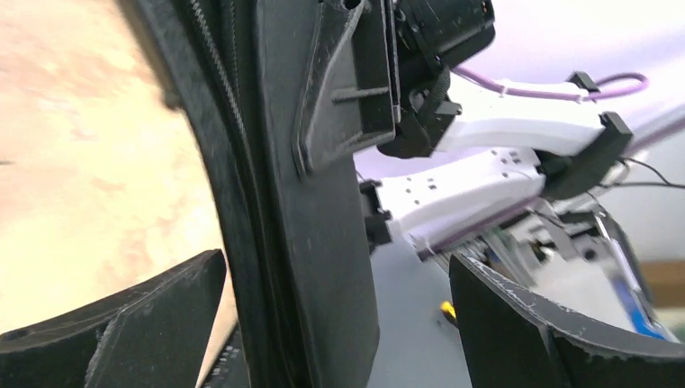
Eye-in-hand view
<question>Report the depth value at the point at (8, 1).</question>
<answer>about 42 centimeters</answer>
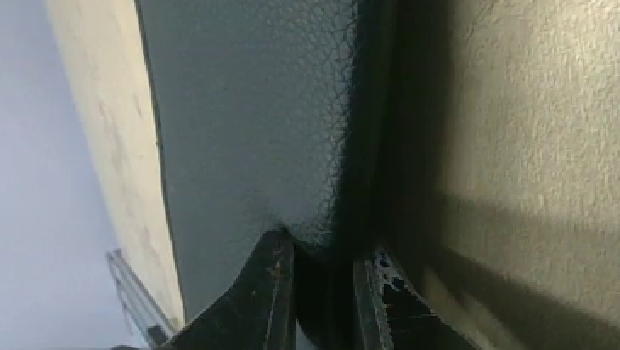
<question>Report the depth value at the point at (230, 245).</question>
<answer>about 18 centimeters</answer>
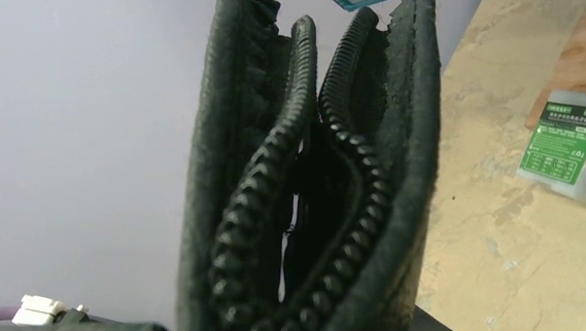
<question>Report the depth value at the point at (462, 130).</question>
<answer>about 68 centimeters</answer>
